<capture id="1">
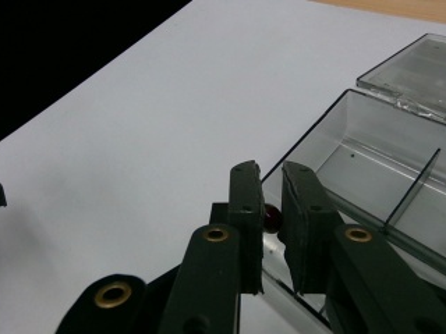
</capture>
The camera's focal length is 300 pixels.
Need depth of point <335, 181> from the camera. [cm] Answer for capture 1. about 20.0cm
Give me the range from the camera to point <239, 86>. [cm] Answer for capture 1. about 29.4cm
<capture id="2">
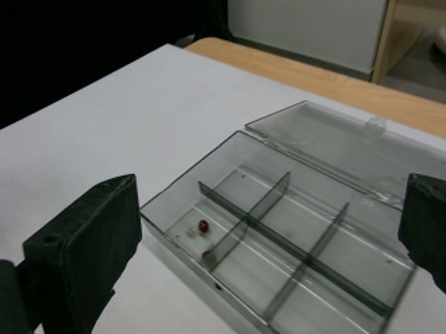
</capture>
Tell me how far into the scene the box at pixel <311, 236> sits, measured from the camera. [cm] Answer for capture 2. about 25.1cm
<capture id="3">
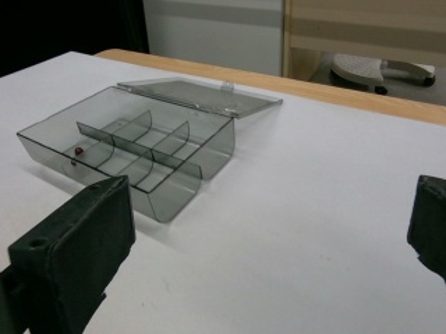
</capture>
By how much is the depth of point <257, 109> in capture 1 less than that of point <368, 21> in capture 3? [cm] 96.2cm
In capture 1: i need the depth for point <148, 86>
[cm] about 34.1cm
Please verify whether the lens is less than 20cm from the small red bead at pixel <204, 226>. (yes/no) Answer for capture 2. no
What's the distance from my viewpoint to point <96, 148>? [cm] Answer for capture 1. about 30.3cm
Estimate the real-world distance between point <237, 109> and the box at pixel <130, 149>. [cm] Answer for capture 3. about 13.9cm
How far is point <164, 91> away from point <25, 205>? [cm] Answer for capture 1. about 16.9cm
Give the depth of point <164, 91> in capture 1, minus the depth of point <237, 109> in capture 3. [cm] -5.6cm
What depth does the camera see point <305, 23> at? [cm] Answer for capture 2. about 137.6cm
